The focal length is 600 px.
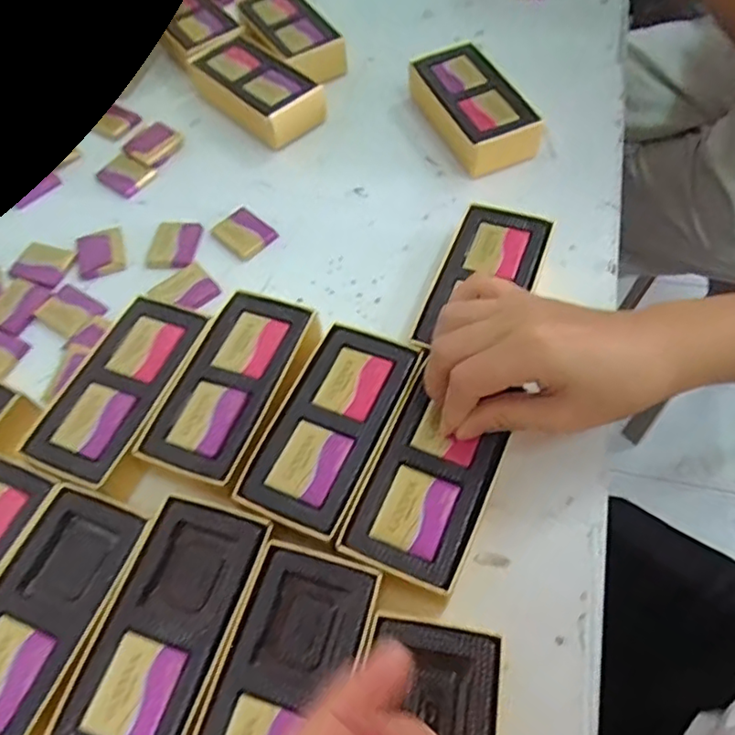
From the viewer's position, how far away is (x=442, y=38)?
55.2 centimetres

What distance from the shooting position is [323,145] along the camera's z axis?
1.567 ft

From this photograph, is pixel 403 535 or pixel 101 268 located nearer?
pixel 403 535

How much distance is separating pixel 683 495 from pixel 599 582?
873 mm

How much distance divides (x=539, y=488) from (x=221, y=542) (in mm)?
165

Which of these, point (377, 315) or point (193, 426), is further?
point (377, 315)

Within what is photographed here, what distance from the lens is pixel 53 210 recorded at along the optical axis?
17.91 inches

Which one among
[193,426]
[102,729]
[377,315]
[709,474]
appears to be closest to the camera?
[102,729]

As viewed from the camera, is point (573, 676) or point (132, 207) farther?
point (132, 207)

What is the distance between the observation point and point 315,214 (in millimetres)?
439

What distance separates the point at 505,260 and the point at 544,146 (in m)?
0.141

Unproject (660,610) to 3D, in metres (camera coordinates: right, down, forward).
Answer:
(0.205, 0.169, 0.420)

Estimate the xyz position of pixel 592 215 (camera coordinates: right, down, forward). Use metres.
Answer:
(0.155, -0.105, 0.414)

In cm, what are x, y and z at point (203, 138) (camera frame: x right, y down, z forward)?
(-13.4, -18.7, 49.2)

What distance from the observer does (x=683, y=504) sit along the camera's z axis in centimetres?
102.8

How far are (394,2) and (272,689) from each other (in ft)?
1.988

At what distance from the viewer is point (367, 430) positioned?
30.9 cm

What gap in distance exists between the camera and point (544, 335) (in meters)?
0.262

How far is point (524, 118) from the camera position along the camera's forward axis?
1.414 ft

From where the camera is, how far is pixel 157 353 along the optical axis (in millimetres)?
346

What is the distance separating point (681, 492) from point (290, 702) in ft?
3.210

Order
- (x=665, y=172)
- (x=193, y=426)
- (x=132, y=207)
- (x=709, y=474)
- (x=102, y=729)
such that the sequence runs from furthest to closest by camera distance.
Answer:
1. (x=709, y=474)
2. (x=665, y=172)
3. (x=132, y=207)
4. (x=193, y=426)
5. (x=102, y=729)

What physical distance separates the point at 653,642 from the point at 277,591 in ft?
0.902
